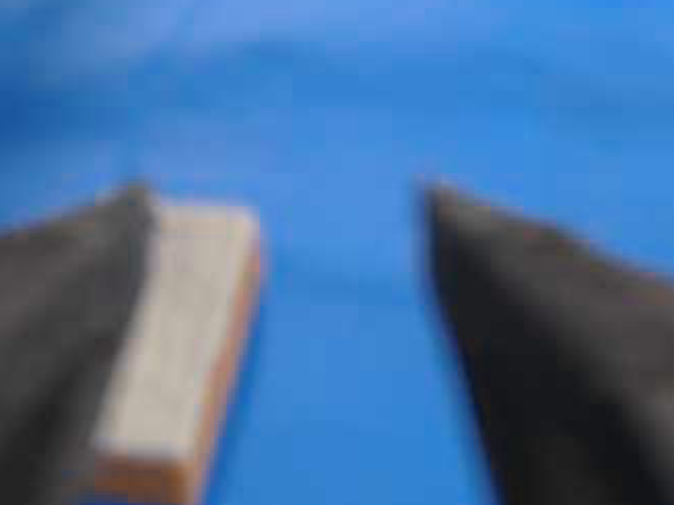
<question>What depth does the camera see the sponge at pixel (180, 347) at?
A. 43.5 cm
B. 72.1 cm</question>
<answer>A. 43.5 cm</answer>
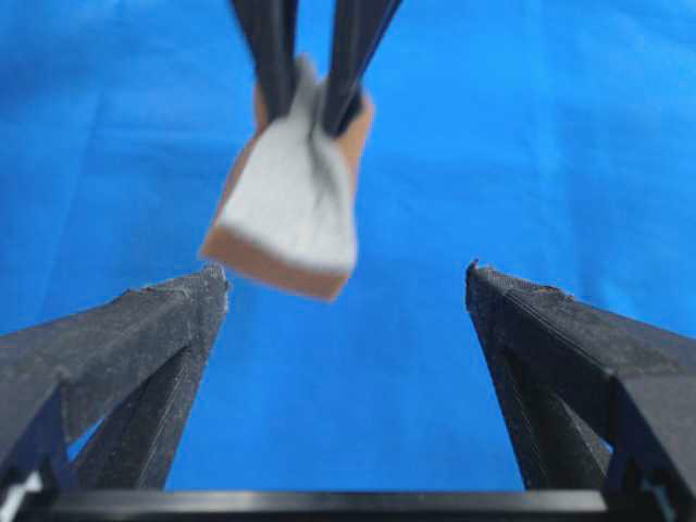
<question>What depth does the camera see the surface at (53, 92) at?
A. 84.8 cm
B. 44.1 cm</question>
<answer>B. 44.1 cm</answer>
